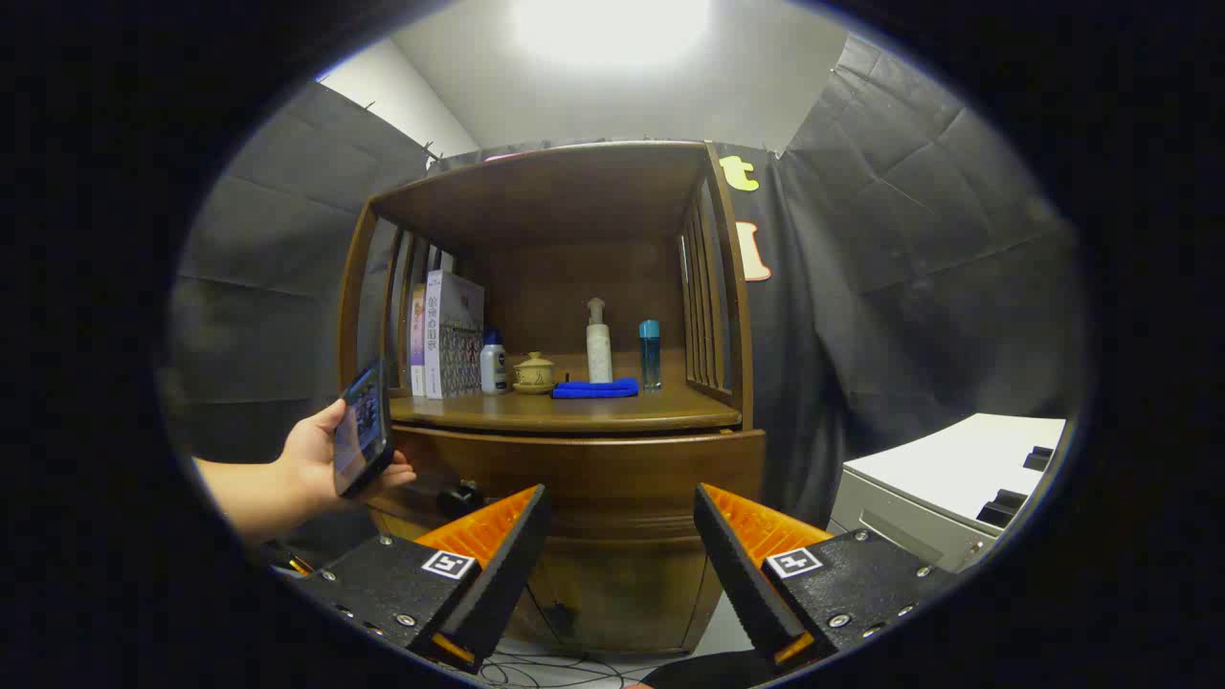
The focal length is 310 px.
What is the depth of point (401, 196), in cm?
35.8
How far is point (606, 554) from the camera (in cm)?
28.2
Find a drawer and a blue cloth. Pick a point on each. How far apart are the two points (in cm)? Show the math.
Drawer: at (584, 470), depth: about 28.6 cm
Blue cloth: at (595, 388), depth: about 52.3 cm
Difference in the image plane: about 6.7 cm
Depth difference = 52.3 - 28.6 = 23.7 cm
Total distance = sqrt(difference in the image plane^2 + depth difference^2) = sqrt(6.7^2 + 23.7^2) = 24.6 cm
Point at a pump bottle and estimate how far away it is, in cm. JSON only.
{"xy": [599, 344], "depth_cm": 61.3}
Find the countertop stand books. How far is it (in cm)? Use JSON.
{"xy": [448, 335], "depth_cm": 49.9}
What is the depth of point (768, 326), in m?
1.085
